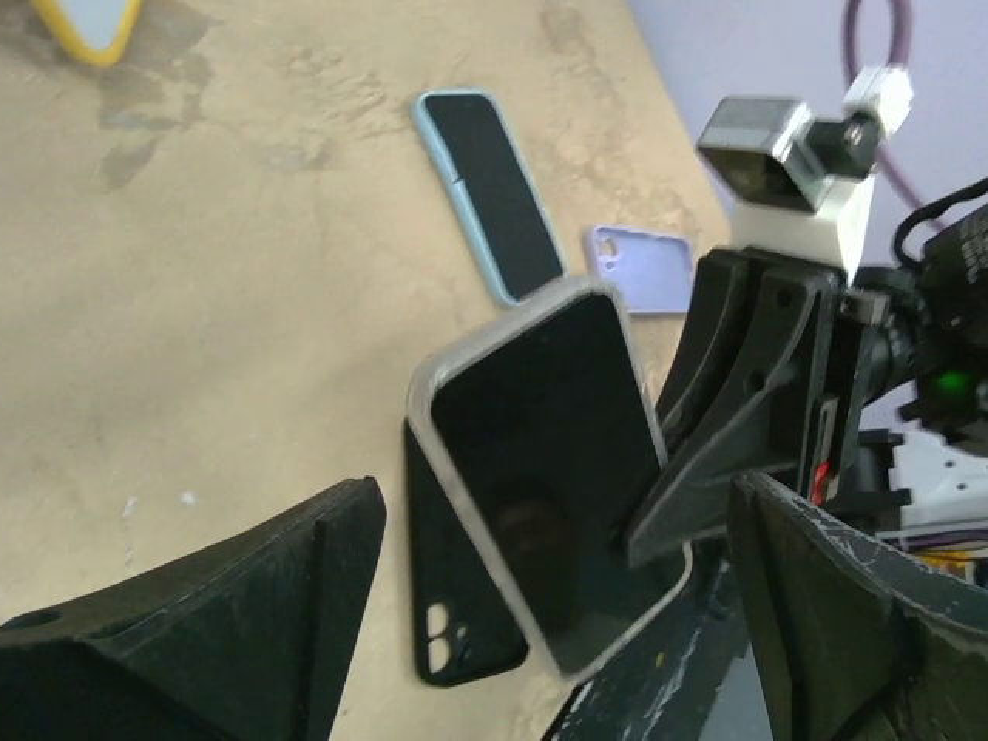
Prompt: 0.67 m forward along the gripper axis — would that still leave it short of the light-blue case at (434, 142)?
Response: no

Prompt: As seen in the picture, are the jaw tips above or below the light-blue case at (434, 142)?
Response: below

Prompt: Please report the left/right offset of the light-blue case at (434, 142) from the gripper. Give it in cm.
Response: 9.4 to the left

